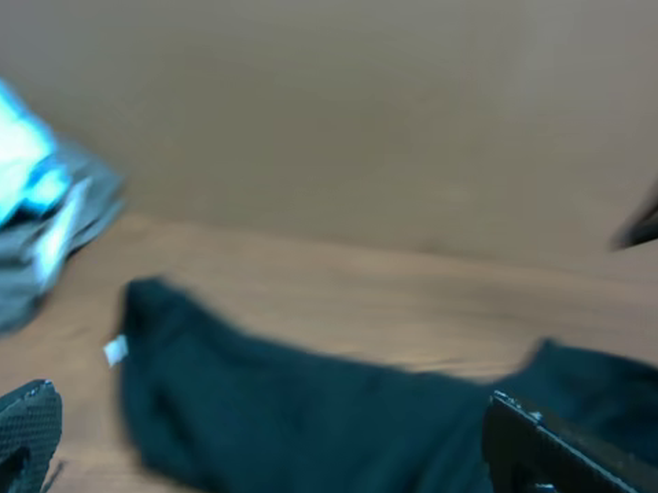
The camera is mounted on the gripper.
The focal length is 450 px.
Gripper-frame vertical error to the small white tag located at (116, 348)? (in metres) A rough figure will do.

The TCP, moving up or down in the gripper's own frame to center on the small white tag located at (116, 348), needs to go 0.16 m down.

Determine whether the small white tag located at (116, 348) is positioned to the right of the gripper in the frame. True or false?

False.

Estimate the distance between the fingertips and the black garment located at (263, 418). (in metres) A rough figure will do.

Straight-line range from the fingertips to the black garment located at (263, 418): 0.24 m.

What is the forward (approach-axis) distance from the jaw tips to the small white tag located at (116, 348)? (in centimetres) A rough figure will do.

Along where the gripper points, the separation between its tips and the small white tag located at (116, 348) is 22 cm.

